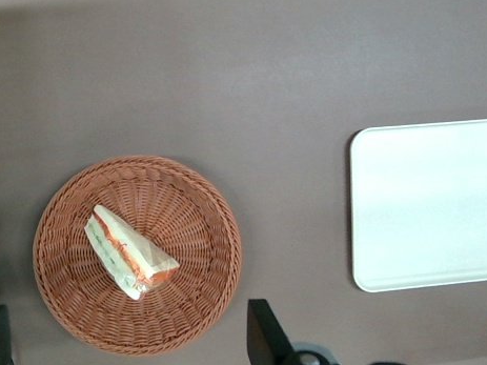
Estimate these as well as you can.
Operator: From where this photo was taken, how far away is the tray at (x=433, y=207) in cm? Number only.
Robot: 65.4
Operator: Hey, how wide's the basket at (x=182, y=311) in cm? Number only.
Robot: 29.3
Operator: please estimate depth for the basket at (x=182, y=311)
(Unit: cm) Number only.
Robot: 62.1
